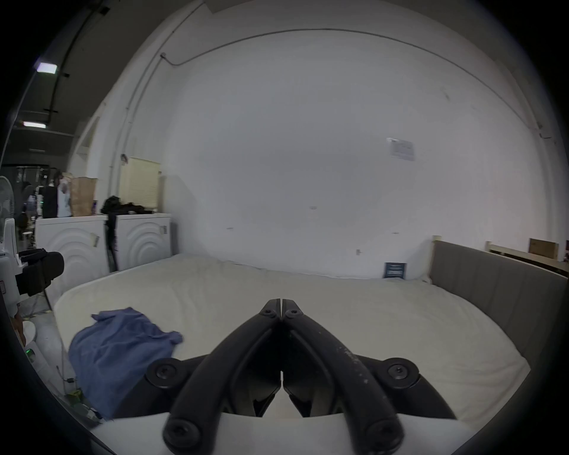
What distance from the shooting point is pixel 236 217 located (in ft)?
4.228

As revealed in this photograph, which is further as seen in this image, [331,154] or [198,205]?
[198,205]

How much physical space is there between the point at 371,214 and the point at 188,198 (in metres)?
1.554

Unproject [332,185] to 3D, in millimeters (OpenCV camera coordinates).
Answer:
(336, -296, 1119)

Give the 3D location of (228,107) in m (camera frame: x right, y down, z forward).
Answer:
(-0.526, -1.123, 1.252)

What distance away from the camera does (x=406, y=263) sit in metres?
1.022

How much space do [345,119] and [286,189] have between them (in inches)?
28.58

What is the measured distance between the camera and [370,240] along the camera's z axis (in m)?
1.082

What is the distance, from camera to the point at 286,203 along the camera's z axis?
3.924 ft

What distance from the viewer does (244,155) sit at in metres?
1.247

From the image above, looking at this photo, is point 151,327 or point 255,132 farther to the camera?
point 255,132

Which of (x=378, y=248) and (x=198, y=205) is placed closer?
(x=378, y=248)

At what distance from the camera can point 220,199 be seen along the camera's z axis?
131.3 centimetres

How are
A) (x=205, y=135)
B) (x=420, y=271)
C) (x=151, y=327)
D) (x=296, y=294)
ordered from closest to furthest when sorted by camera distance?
(x=151, y=327), (x=296, y=294), (x=420, y=271), (x=205, y=135)

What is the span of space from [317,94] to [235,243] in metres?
1.405

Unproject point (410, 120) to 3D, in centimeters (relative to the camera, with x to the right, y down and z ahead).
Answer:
(103.5, -88.8, 93.3)

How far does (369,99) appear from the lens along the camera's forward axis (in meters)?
0.996

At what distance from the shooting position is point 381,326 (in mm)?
502

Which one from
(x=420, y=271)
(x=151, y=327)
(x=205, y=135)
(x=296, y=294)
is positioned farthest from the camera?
(x=205, y=135)

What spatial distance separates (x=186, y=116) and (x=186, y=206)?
103.3cm

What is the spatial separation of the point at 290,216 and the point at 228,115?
109.9cm

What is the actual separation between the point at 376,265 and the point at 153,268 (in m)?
1.513

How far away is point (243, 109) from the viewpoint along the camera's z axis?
1223 mm
